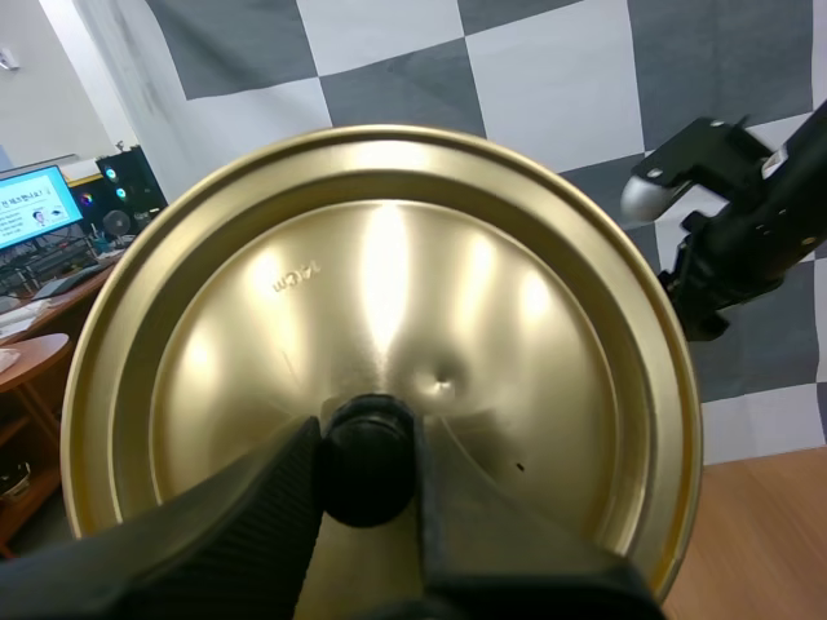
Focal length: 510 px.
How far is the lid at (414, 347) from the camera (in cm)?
14.6
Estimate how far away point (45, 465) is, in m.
2.11
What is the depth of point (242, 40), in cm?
52.3
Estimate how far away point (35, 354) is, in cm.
180.3
